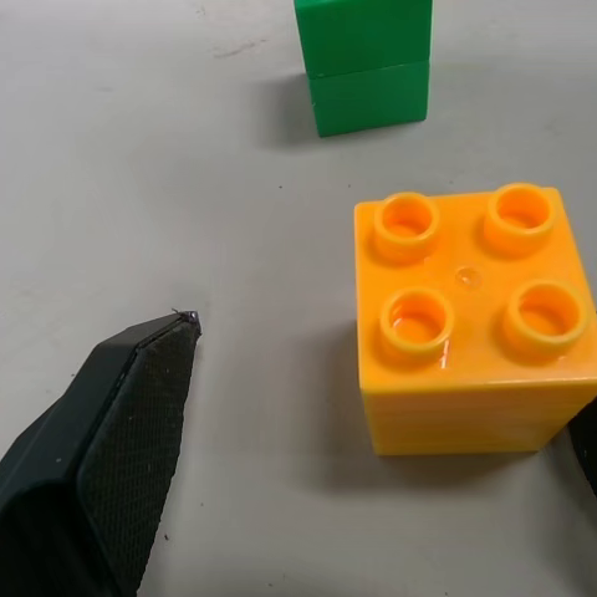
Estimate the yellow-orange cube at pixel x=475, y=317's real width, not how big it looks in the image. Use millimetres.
34 mm.

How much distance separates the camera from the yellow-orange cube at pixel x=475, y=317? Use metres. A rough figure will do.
0.07 m.

